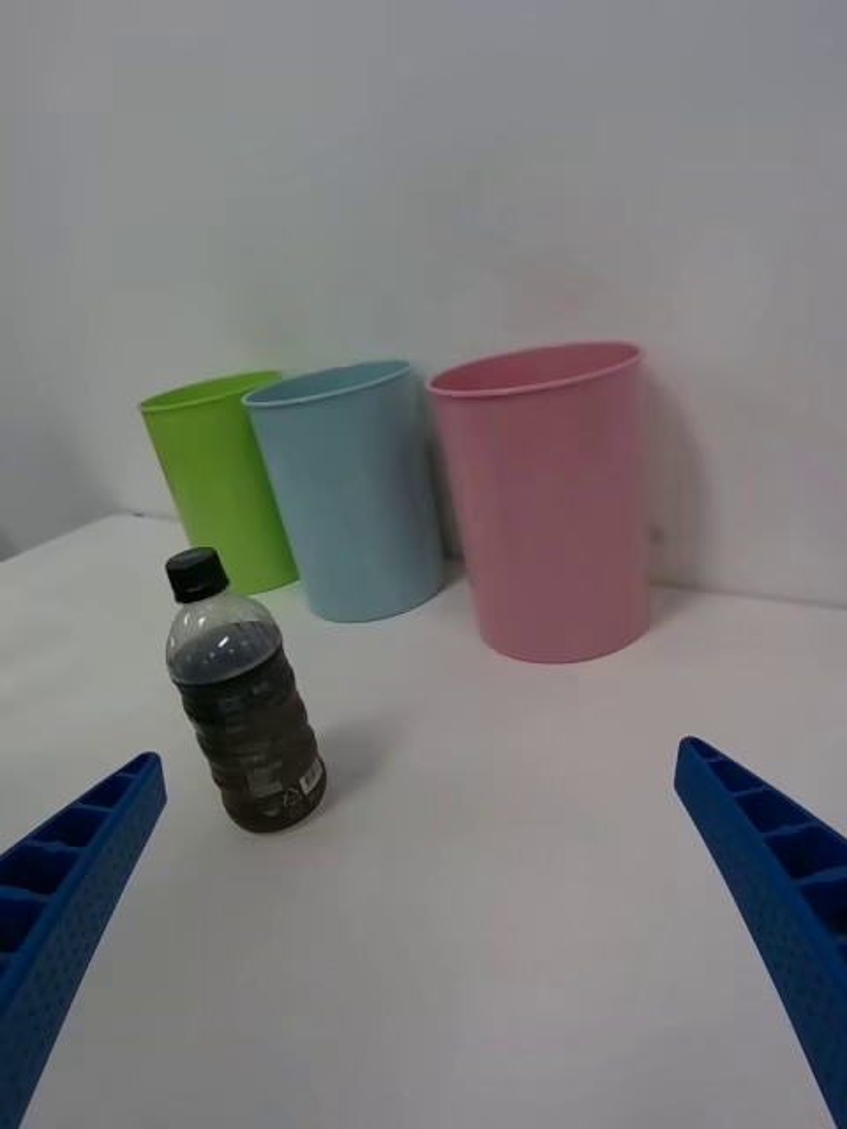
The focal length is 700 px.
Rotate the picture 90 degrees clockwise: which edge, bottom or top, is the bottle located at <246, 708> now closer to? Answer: Top
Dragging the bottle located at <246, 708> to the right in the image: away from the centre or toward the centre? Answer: Toward the centre
